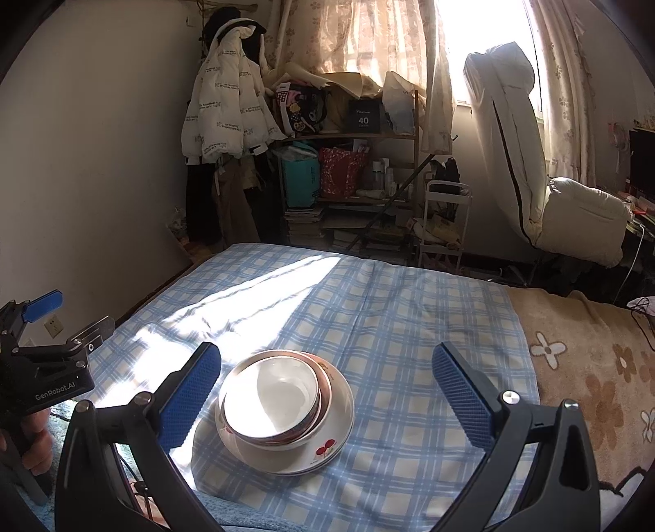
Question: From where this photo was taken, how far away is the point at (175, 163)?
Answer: Somewhere near 1.177 metres.

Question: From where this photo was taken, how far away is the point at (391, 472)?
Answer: Somewhere near 0.227 metres.

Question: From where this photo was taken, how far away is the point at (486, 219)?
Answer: Somewhere near 1.255 metres.

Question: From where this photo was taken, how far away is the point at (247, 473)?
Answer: Somewhere near 0.233 metres.

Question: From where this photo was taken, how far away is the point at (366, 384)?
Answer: Somewhere near 0.351 metres.

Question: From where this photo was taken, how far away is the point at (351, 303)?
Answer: Somewhere near 0.525 metres.

